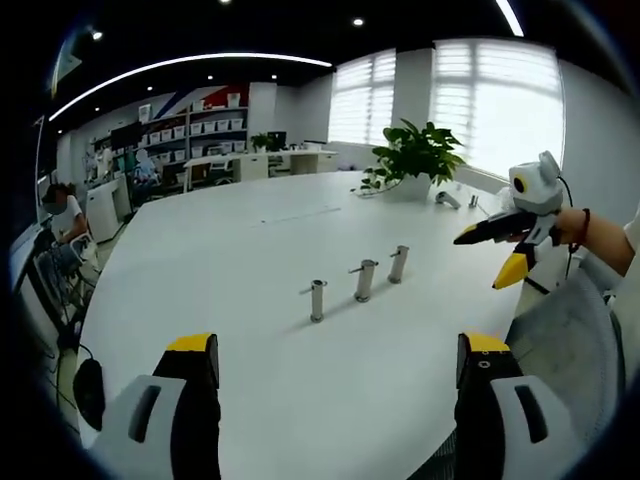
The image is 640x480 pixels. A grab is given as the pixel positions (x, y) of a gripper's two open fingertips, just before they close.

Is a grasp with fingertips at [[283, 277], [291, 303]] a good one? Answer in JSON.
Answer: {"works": false, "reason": "misses"}

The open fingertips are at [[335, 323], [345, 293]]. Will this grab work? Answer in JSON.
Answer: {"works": false, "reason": "misses"}

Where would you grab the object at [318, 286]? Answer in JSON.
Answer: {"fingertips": [[298, 296], [330, 307]]}

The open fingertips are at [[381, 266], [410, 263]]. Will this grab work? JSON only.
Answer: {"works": true}

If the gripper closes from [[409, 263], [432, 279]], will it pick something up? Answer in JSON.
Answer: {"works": false, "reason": "finger_hits_object"}

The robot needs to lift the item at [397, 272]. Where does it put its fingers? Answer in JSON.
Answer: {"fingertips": [[376, 263], [413, 263]]}

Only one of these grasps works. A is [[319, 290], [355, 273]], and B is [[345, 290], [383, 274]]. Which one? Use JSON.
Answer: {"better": "B", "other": "slips"}

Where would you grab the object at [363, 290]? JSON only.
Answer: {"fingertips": [[349, 271], [382, 291]]}

